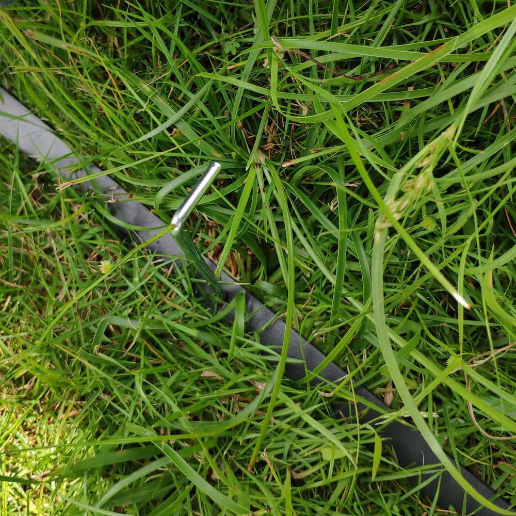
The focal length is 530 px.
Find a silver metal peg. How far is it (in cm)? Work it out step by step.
Position in the image: (182, 235)
Opposite edges: (209, 163), (219, 296)
Size in the image = sqrt((219 - 209)^2 + (296 - 163)^2) = 133 px
Actual size ≈ 9.0 cm
Distance = focal length * actual size / size in the image = 530 * 9.0 / 133 = 35.9 cm
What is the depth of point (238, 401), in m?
0.424
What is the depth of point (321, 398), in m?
0.410
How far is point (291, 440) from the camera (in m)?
0.403
